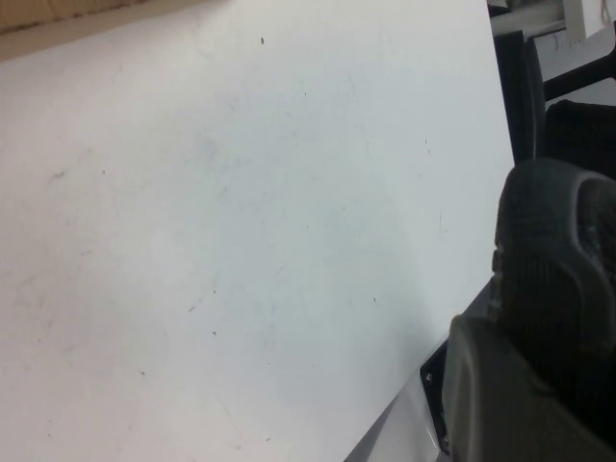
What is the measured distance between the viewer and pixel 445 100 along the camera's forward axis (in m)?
0.62

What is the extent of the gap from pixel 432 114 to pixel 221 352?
1.155 feet

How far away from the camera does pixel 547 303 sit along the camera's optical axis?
9.9 cm

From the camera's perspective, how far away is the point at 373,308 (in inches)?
19.93

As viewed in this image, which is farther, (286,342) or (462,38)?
(462,38)

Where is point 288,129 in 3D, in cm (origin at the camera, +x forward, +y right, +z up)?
(42.4, -1.2, 8.4)

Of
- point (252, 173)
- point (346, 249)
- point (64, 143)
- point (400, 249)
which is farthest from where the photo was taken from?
point (400, 249)

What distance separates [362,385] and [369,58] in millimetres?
281

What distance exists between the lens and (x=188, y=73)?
0.35 meters

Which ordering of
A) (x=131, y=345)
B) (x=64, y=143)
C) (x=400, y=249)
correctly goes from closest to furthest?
(x=64, y=143), (x=131, y=345), (x=400, y=249)

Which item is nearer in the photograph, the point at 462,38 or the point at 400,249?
the point at 400,249

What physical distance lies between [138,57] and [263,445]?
0.26 meters

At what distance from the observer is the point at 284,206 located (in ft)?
1.38

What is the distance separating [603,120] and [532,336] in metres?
1.66

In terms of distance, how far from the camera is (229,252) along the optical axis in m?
0.38

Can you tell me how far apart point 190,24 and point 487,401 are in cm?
33.2

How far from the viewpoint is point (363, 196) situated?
0.50 meters

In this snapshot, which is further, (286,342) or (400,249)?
(400,249)

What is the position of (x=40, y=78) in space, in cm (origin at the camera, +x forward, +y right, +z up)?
(28.6, -12.8, 8.1)

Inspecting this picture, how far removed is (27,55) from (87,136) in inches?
1.80

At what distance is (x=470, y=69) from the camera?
667 mm

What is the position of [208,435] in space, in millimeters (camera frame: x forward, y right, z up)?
(362, -59, -118)

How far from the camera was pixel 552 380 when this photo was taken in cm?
8.8
